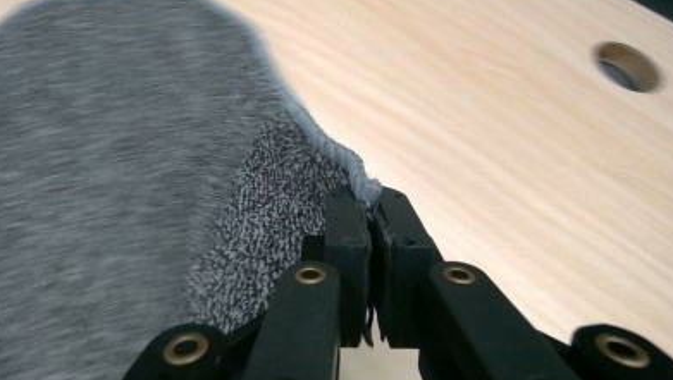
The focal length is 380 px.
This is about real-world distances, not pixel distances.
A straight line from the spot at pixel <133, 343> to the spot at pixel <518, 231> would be 18 cm long.
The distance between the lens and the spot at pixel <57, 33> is 21 cm.
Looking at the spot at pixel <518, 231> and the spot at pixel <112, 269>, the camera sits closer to the spot at pixel <112, 269>.
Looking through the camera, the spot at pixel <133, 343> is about 13 cm away.
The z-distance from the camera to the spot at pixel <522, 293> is 18 cm.
